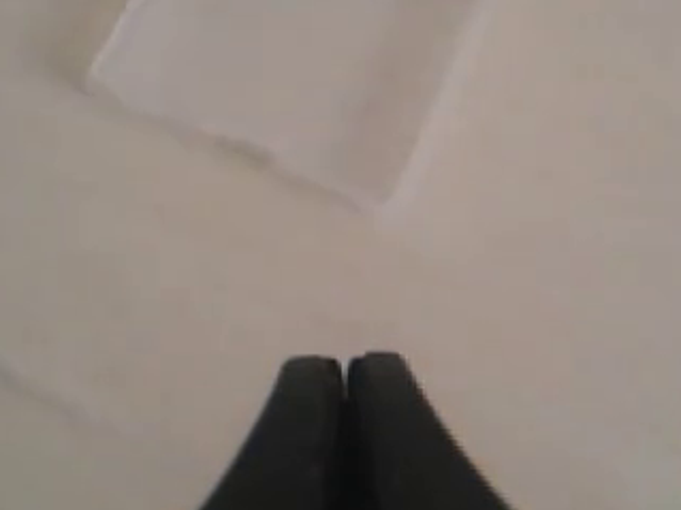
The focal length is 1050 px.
Query: What's the z-distance of pixel [20, 45] from the camera? Give it in centimetres. No need to be exact.
Result: It's roughly 36 centimeters from the lens.
Query: Find the depth of pixel [299, 267]. Give it in centimetres. No need to be exact.
Result: I'd estimate 35 centimeters.
Query: Depth to pixel [387, 154], please. Give it in centimetres. No need to be exact.
Result: The camera is 35 centimeters from pixel [387, 154].
Query: Pixel [169, 161] — depth? Give it in centimetres. No need to be exact.
Result: Approximately 35 centimeters.
